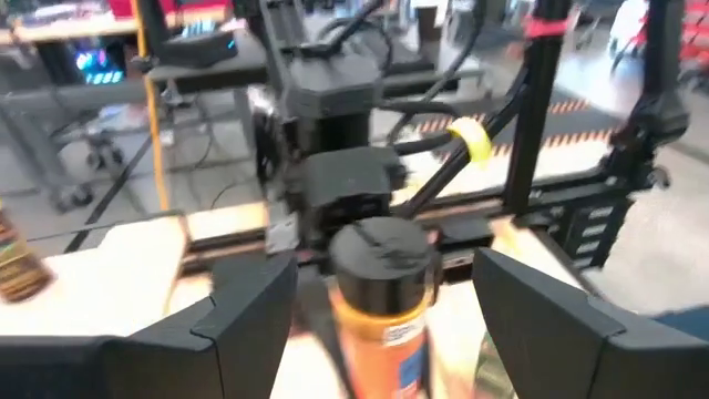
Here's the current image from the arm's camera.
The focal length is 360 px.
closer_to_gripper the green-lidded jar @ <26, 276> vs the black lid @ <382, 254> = the black lid
